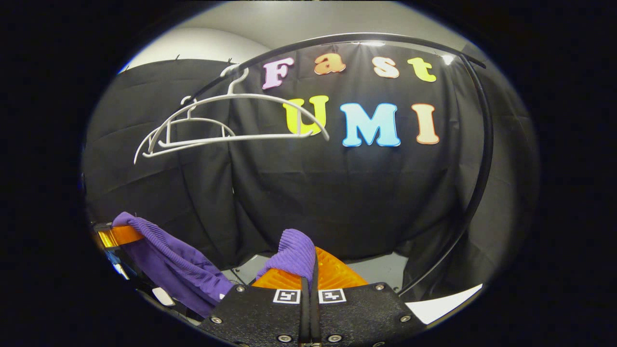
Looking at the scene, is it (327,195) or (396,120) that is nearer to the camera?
(396,120)

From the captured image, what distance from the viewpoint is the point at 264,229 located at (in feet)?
3.935

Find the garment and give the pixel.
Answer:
(173, 262)

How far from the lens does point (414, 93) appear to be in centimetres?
69.8

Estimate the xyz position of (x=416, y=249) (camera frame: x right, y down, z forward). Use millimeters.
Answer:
(854, 657, 892)

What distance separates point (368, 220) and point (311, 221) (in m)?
0.414

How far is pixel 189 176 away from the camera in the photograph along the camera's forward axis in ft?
2.834

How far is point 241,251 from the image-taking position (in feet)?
3.845

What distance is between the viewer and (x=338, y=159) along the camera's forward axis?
3.189 feet

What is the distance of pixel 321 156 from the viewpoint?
1.002m

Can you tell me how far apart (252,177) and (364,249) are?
1111 millimetres

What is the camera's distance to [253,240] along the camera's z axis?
1.226m

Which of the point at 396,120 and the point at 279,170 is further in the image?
the point at 279,170

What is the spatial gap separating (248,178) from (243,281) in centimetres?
104.3

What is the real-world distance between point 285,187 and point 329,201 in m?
0.339

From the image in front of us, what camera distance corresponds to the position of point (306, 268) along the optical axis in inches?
3.92

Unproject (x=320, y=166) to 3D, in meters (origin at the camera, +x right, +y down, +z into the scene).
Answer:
(0.070, -0.080, 1.016)
